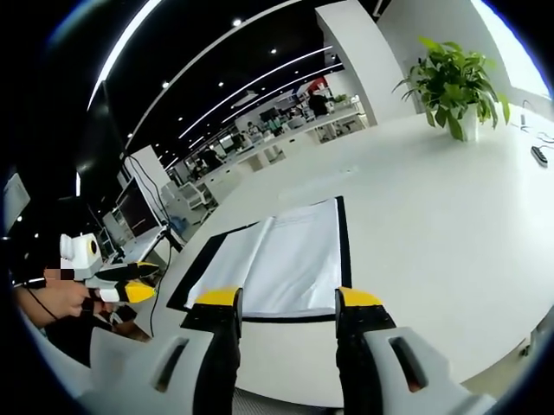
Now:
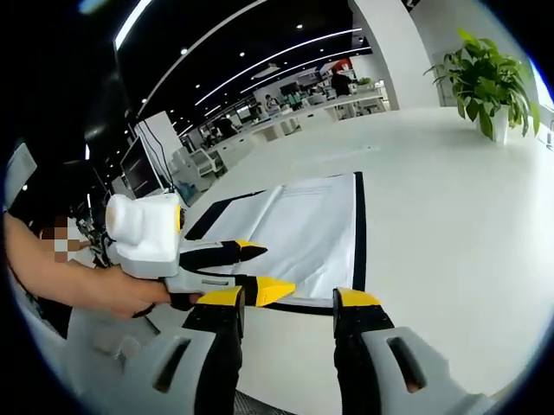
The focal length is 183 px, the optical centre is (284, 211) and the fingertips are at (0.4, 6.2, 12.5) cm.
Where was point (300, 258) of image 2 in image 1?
[296, 279]
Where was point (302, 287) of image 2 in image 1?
[300, 301]
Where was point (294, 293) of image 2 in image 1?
[294, 307]
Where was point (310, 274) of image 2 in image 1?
[305, 290]
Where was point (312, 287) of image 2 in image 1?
[308, 300]
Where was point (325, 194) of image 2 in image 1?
[311, 221]
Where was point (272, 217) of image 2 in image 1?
[268, 246]
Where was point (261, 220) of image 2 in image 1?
[259, 250]
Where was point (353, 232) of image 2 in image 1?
[338, 251]
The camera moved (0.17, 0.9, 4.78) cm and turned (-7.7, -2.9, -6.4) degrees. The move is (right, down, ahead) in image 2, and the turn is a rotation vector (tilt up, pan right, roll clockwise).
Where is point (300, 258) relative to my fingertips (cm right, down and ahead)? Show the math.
Match in image 1: (296, 279)
Lens distortion: small
Corrected for the turn = (296, 279) rotated by (7.7, 2.9, 6.4) degrees = (299, 254)
Shift in y = 254 - 258 = -4 px, too small to triangulate
Depth ≈ 24.5 cm
Right of the camera ≈ 2.3 cm
Down from the camera ≈ 6.5 cm
Offset = (right, down, depth) - fingertips = (2.3, 6.5, 24.5) - (0.4, 6.2, 12.5) = (1.9, 0.3, 12.0) cm
Between the fingers? no
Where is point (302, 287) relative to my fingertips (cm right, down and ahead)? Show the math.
Match in image 1: (300, 301)
Lens distortion: too large to triangulate
Depth ≈ 20.3 cm
Right of the camera ≈ 2.2 cm
Down from the camera ≈ 9.0 cm
Offset = (right, down, depth) - fingertips = (2.2, 9.0, 20.3) - (0.4, 6.2, 12.5) = (1.8, 2.8, 7.8) cm
Between the fingers? no
